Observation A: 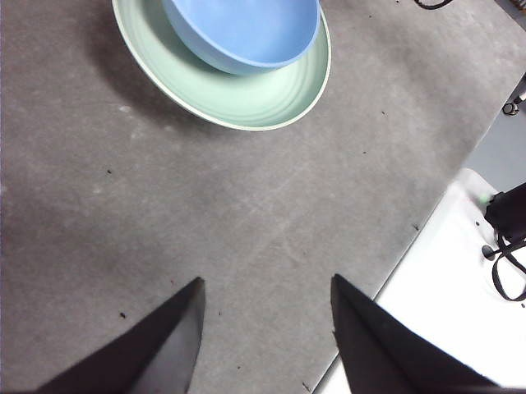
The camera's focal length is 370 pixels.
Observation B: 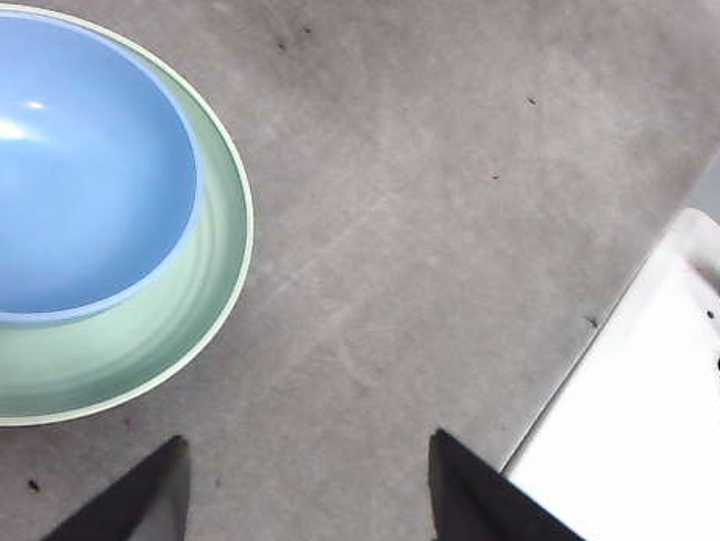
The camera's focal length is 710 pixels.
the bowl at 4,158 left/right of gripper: Left.
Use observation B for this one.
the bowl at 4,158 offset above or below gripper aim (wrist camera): 1.6 cm up.
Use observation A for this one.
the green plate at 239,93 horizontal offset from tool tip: 3.2 cm to the left.
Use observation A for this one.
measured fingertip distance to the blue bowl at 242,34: 33.0 cm.
